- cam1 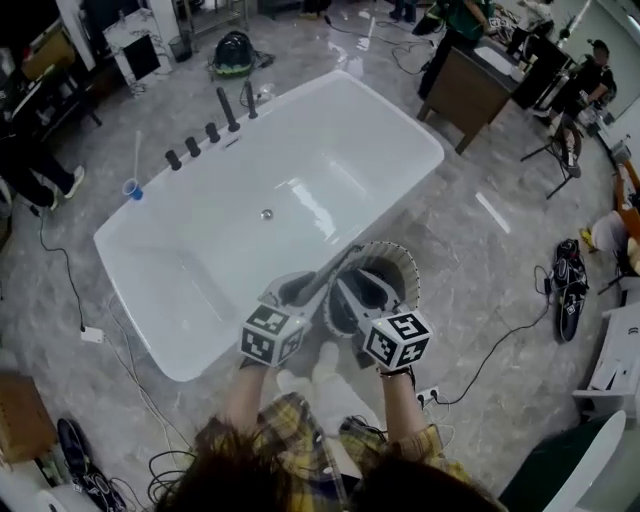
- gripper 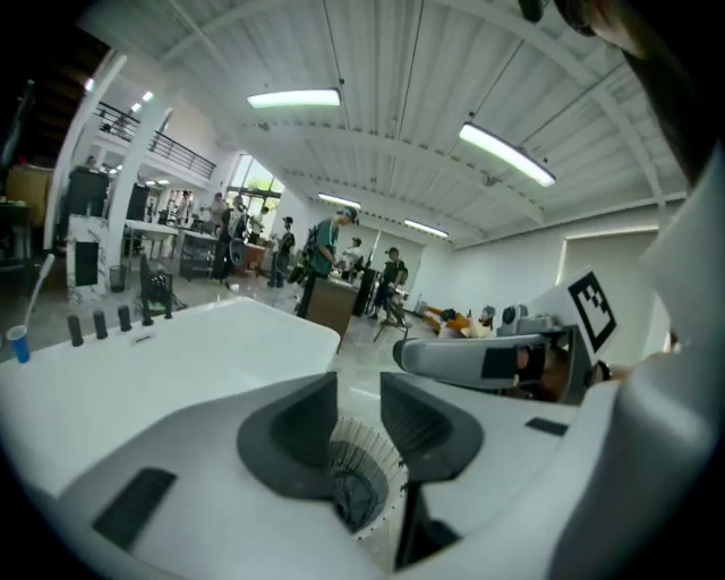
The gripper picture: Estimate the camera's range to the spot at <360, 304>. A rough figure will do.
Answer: Measured from the camera, the spot at <360, 304> is 3.7m away.
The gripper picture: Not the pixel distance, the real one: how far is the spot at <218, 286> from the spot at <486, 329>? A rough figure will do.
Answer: In the real scene, the spot at <218, 286> and the spot at <486, 329> are separated by 4.4m, point to point.
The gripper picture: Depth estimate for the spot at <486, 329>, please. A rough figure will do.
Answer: The photo places the spot at <486, 329> at a depth of 2.2m.
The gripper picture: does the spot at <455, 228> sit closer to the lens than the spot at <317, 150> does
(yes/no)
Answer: No.
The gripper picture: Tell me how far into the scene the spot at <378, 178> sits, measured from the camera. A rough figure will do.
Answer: The spot at <378, 178> has a depth from the camera of 3.1m.
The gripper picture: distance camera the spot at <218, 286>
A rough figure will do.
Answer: The photo places the spot at <218, 286> at a depth of 2.4m.
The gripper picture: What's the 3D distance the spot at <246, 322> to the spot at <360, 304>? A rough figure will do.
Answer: Measured in 3D, the distance from the spot at <246, 322> to the spot at <360, 304> is 2.9m.
